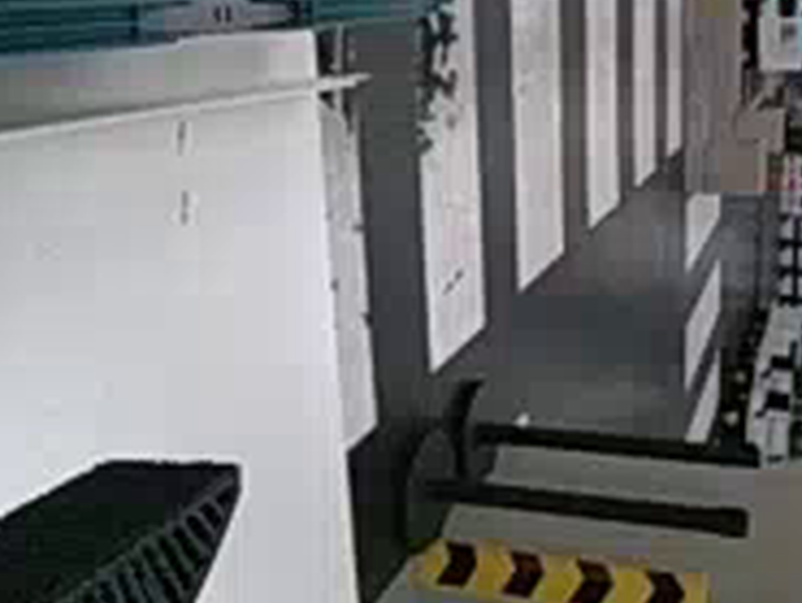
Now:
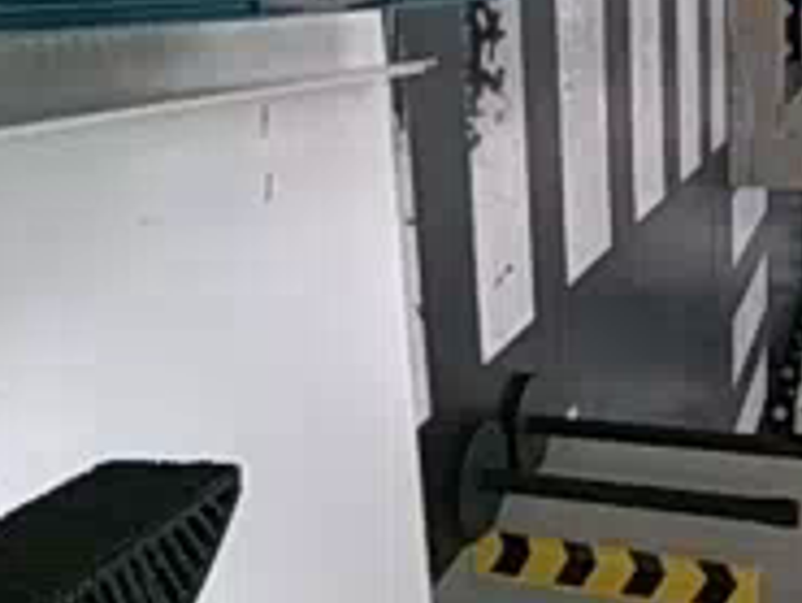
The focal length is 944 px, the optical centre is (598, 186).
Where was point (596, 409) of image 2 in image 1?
[546, 417]
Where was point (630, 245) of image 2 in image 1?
[583, 250]
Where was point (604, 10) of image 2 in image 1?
[560, 12]
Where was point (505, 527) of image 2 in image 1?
[451, 537]
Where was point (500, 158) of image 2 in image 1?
[452, 162]
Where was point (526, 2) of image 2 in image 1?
[480, 3]
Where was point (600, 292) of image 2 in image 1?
[552, 298]
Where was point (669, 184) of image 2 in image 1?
[623, 189]
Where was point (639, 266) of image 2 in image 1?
[591, 272]
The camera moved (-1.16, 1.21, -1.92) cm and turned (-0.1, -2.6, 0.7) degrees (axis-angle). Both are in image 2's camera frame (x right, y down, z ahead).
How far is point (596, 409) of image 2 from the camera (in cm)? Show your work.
Match in image 1: (546, 417)
Lens distortion: small
Without the rotation = (546, 417) rotated by (0.1, 2.6, -0.7) degrees = (592, 415)
Parallax in y = 415 − 409 = 6 px, too small to triangulate
Estimated depth ≈ 376.5 cm
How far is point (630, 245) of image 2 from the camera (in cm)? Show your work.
Match in image 1: (583, 250)
Lens distortion: small
Without the rotation = (583, 250) rotated by (0.1, 2.6, -0.7) degrees = (627, 248)
Parallax in x = 627 − 630 = -3 px, too small to triangulate
Estimated depth ≈ 416.3 cm
